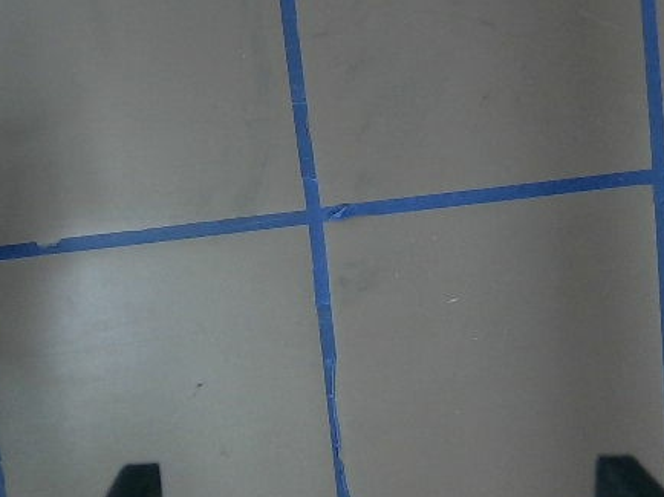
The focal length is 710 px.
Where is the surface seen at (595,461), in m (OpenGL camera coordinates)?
(0.186, -0.150, -0.510)

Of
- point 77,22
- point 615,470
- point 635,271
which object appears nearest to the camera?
point 615,470

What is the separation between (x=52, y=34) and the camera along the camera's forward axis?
459 mm

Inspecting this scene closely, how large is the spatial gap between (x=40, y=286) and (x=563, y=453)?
0.381 meters

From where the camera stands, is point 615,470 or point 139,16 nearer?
point 615,470

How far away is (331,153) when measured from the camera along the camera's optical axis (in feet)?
1.557

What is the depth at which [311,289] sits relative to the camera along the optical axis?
0.488 m

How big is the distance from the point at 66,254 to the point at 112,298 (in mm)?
43

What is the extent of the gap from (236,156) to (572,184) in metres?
0.227

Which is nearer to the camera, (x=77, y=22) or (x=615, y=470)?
(x=615, y=470)

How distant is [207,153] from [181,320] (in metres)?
0.116

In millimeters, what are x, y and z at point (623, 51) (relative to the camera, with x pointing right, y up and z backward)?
(193, 131, -469)

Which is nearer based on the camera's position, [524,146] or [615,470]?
[615,470]

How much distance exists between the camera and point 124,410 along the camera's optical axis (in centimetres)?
49.6

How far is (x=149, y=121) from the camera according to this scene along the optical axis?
0.468 meters

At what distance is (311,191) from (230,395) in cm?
15.2

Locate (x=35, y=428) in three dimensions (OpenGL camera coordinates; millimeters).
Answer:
(-206, -125, -495)

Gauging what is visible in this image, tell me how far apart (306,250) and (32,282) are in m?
0.188

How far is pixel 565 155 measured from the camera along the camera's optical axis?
1.569 ft

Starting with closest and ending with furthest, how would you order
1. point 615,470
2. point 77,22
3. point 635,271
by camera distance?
point 615,470 → point 77,22 → point 635,271

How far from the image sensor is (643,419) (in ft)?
1.661

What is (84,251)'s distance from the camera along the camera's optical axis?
480 millimetres

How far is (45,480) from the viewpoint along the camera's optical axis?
501 millimetres
